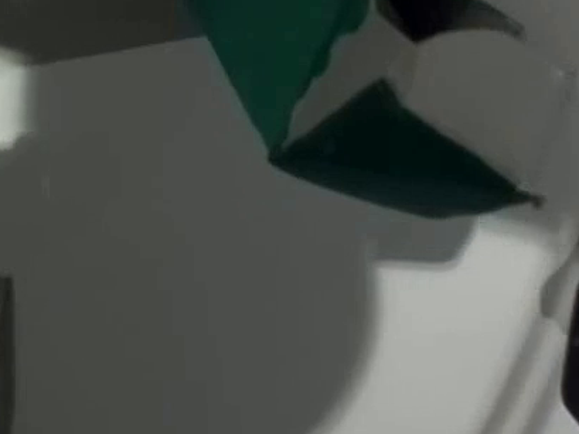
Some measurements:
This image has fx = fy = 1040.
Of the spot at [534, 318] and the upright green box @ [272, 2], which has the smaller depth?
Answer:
upright green box @ [272, 2]
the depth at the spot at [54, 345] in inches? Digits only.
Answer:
12.8
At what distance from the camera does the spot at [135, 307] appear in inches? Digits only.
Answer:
12.8
